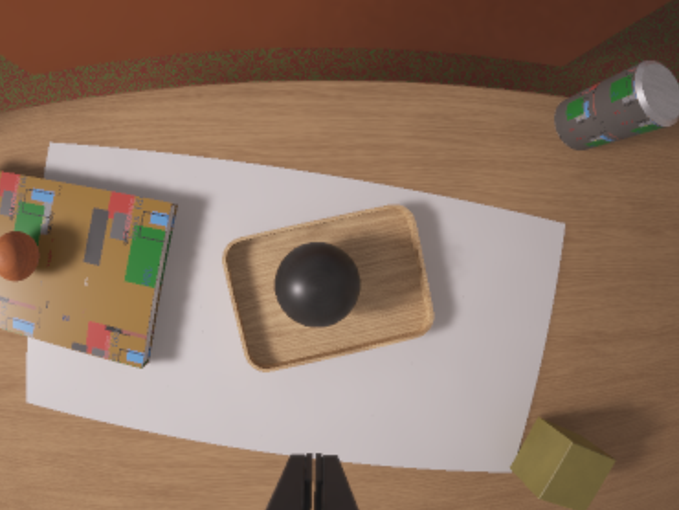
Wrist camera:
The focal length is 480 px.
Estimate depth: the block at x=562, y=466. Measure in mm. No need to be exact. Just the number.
362
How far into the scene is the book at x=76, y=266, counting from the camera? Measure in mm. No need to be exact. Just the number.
362
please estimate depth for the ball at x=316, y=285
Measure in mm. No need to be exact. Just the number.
335
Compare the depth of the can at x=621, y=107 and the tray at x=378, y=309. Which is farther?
tray
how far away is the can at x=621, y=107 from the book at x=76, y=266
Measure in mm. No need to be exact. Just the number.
462
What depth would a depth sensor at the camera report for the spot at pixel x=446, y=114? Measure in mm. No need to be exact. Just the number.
413
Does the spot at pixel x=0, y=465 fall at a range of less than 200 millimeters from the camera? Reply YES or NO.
NO.
